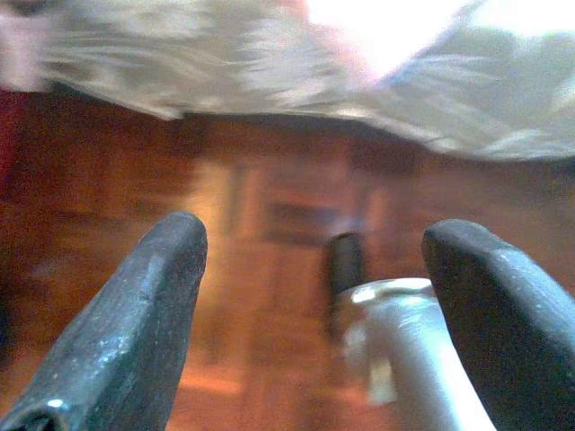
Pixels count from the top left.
Input: Give me the range from the camera to the surface at (297, 375). Roughly is fine. Tell me briefly.
Output: The depth of the surface at (297, 375) is 63 cm.
Input: What distance is the surface at (215, 338) from the camera at? Roughly is fine. Tell me briefly.
Output: The surface at (215, 338) is at a depth of 64 cm.
Input: Checking: how far is the surface at (470, 258) from my camera right now? Roughly is fine. Use a full sentence.
Output: The estimated depth of the surface at (470, 258) from the camera is 8 cm.
Input: the surface at (279, 31) or the surface at (459, 329) nearer to camera
Use a full sentence.
Output: Looking at the surface at (279, 31) and the surface at (459, 329), the camera sits closer to the surface at (459, 329).
Input: What's the z-distance of the surface at (314, 304) from the camera? Roughly is fine. Use a full sentence.
Output: The distance from the camera to the surface at (314, 304) is 64 cm.
Input: Are the camera and the surface at (257, 71) more than 40 cm apart?
Output: nope
Input: Quick check: how far is the surface at (314, 304) from the surface at (257, 71)? Roughly is fine. Use a full sentence.
Output: The surface at (314, 304) and the surface at (257, 71) sit about 46 cm from each other.
